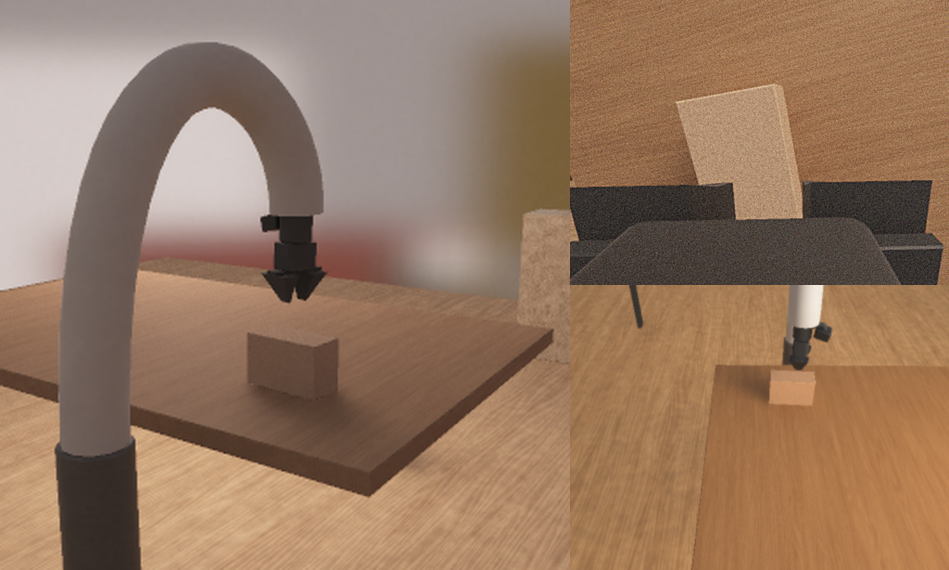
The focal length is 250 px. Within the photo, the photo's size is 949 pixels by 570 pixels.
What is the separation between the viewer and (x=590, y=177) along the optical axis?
26.2cm

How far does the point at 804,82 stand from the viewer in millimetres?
211

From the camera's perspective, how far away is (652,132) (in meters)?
0.242

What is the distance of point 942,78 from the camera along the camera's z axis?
19.1cm

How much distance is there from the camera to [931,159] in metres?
0.206

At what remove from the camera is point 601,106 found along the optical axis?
244 millimetres

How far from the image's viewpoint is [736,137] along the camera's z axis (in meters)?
0.149

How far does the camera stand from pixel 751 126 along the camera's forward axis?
0.146 metres

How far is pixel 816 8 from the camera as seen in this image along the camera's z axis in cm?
19.8
